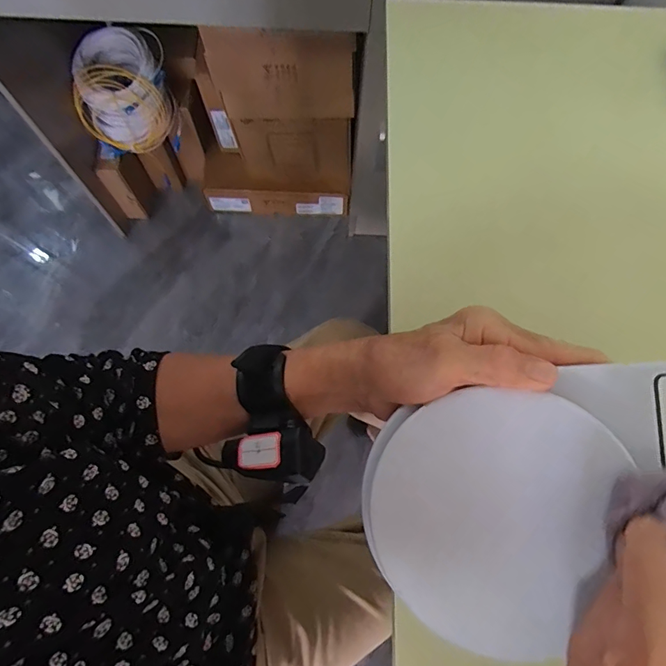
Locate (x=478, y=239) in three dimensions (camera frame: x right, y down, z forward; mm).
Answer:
(117, -75, 365)

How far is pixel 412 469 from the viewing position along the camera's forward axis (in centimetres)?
25.5

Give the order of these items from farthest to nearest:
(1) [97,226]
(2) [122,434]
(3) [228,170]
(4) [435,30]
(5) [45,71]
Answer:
(1) [97,226] > (3) [228,170] > (5) [45,71] > (4) [435,30] > (2) [122,434]

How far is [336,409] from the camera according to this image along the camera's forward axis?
31.4 centimetres

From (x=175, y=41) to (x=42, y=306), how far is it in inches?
27.34

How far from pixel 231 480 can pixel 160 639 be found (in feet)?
0.90

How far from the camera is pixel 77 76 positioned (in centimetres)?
92.4

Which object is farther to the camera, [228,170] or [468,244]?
[228,170]

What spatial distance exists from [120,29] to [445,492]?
3.562 feet

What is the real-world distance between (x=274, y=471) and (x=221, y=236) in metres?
1.00

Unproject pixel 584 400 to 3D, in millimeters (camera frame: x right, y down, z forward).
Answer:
(136, 36, 242)

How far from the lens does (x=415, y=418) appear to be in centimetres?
25.8

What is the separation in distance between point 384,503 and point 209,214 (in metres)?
1.11

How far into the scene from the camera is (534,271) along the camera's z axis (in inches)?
14.04

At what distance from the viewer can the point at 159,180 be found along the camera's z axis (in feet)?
3.83

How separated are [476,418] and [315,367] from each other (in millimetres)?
107

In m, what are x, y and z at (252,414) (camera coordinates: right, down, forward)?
(-0.057, 0.058, 0.323)

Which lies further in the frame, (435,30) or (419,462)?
(435,30)

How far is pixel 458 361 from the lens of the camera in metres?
0.25

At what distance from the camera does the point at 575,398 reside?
0.795 feet

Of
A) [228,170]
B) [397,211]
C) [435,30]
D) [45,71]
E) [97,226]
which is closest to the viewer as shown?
[397,211]

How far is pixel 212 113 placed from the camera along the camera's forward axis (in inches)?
41.67

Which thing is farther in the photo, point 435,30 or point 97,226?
point 97,226
